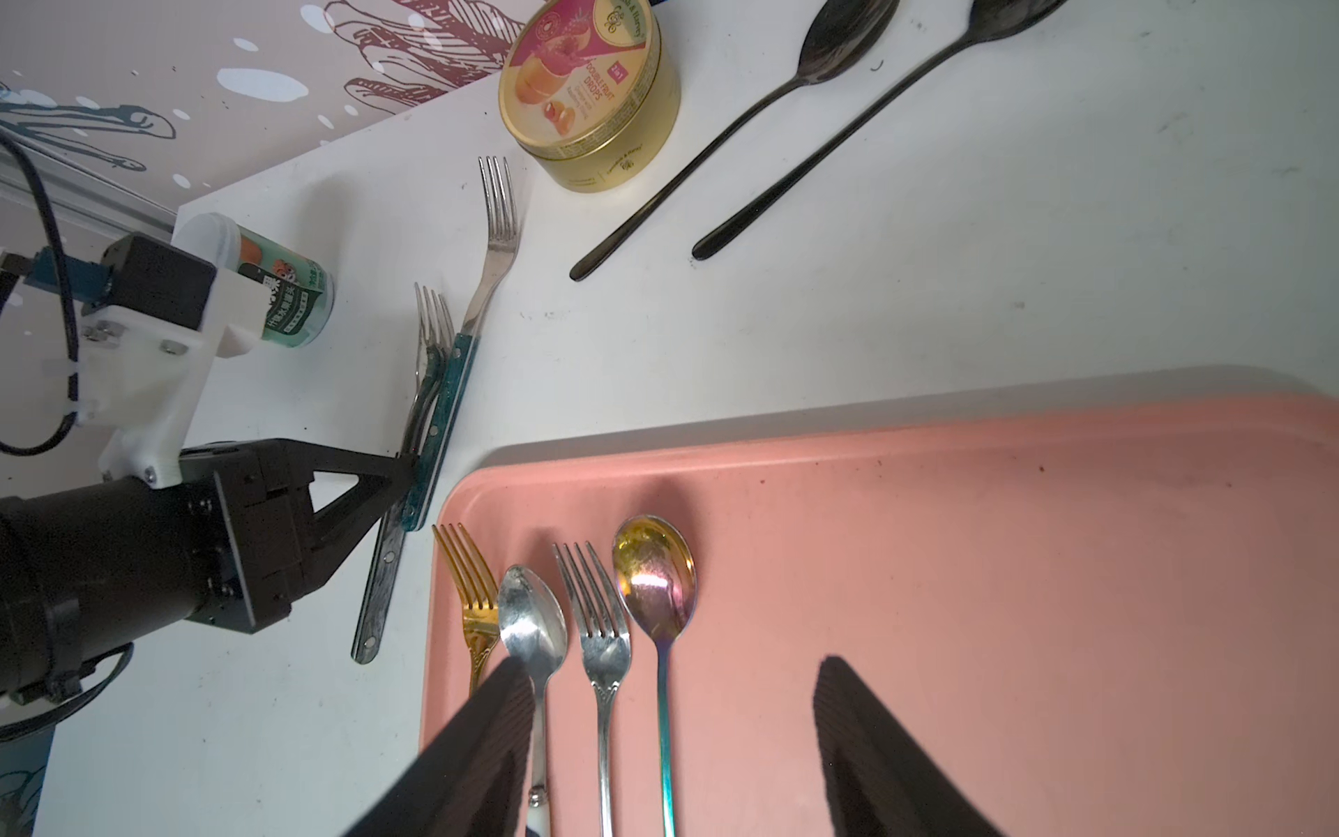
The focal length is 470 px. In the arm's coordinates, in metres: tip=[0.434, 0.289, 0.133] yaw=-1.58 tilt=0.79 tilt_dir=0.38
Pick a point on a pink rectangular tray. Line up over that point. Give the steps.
Pink rectangular tray: pixel (1013, 580)
Where the gripper would land: (770, 609)
Offset right in the image: about 0.090 m
Offset up in the image: about 0.013 m
Image right, in the arm's axes = (cos(yaw), sin(yaw)) = (cos(-1.58), sin(-1.58)) = (-0.009, -1.000)
Image up, in the arm's axes = (-sin(yaw), cos(yaw)) = (1.000, -0.009)
Move = offset right * image right + offset up * image up = 0.090 * (-0.009, -1.000) + 0.013 * (1.000, -0.009) = (0.012, -0.090) m
New position = tip + move = (0.434, 0.289) + (0.012, -0.090) = (0.446, 0.199) m
Distance to move = sqrt(0.012^2 + (-0.090)^2) = 0.091 m
Lined up before the move (within 0.02 m)? 0.091 >= 0.02, so no
